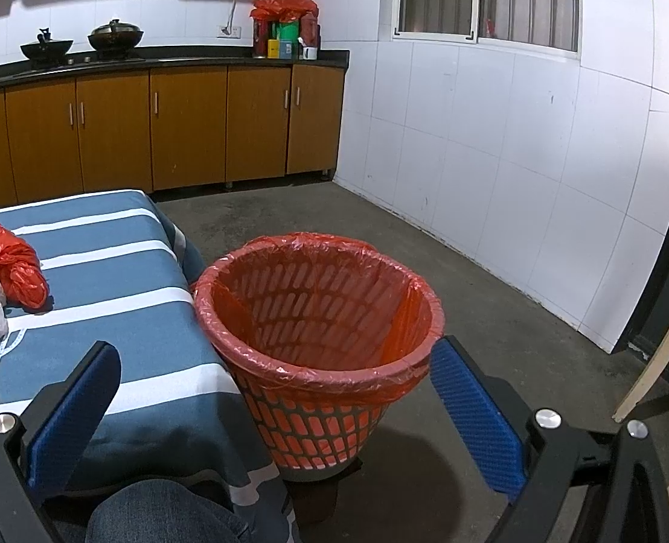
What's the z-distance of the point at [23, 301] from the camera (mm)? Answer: 305 mm
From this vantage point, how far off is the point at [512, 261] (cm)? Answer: 147.1 cm
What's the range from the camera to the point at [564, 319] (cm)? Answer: 129.5 cm
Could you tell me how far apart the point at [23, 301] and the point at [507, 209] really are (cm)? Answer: 158.6 cm
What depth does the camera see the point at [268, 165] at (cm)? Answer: 209.1 cm
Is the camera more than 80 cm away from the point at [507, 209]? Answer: yes
